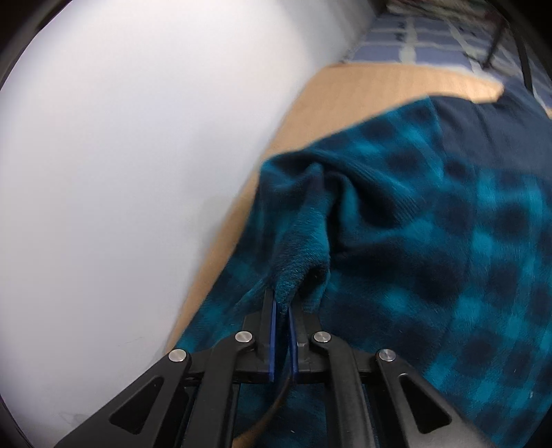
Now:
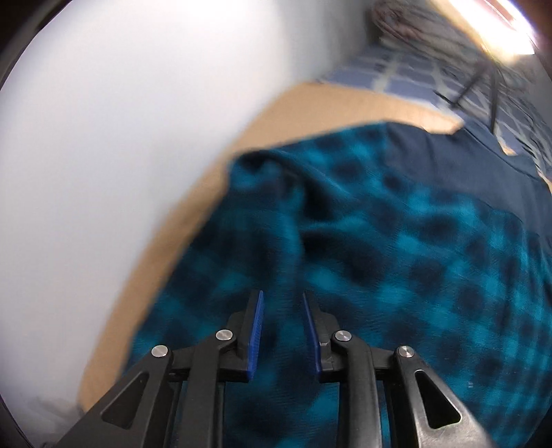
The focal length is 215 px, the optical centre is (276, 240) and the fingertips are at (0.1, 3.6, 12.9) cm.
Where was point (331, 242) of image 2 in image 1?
[399, 253]
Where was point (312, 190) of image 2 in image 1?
[366, 192]
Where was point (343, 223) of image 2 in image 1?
[410, 229]
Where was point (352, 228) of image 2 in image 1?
[421, 233]
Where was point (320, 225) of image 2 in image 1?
[383, 233]
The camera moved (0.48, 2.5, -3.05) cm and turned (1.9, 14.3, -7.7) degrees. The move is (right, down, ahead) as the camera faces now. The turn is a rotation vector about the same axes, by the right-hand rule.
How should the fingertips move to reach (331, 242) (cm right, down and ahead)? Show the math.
Same point in image 1: (399, 253)
Lens distortion: too large to triangulate
Depth by eye ~ 18.7 cm
Right of the camera = (x - centre x) * depth / focal length = (331 - 276) * 18.7 / 215 = 4.8 cm
Down from the camera = (y - centre y) * depth / focal length = (242 - 240) * 18.7 / 215 = 0.2 cm
Offset = (right, down, depth) - fingertips = (4.8, 0.2, 18.7) - (0.1, 3.6, 12.9) = (4.7, -3.4, 5.8) cm
Between the fingers? no
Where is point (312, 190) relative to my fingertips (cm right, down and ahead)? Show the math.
Same point in image 1: (366, 192)
Lens distortion: small
With the camera's turn undone = (366, 192) rotated by (-1.9, -14.3, 7.7) degrees = (312, 211)
Parallax in y = 211 - 190 = 21 px
Pixels from centre = 211 - 240 = -29 px
Depth = (focal length * move down - pixels from centre * move ahead) / parallax = (215 * 2.5 - (-29) * (-3.05)) / 21 = (537.5 - 88.45) / 21 = 449.05 / 21 = 21.4 cm
Right of the camera ~ 3.6 cm
Down from the camera ~ -5.2 cm
Offset = (right, down, depth) - fingertips = (3.6, -5.2, 21.4) - (0.1, 3.6, 12.9) = (3.5, -8.8, 8.5) cm
Between the fingers? no
